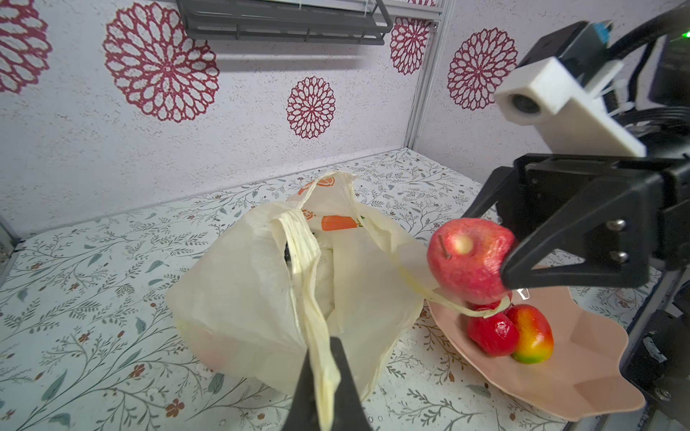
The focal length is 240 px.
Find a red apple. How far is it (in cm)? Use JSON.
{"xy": [470, 244], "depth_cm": 16.2}
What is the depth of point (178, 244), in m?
0.49
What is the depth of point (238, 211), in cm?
57.9
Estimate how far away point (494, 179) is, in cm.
21.7
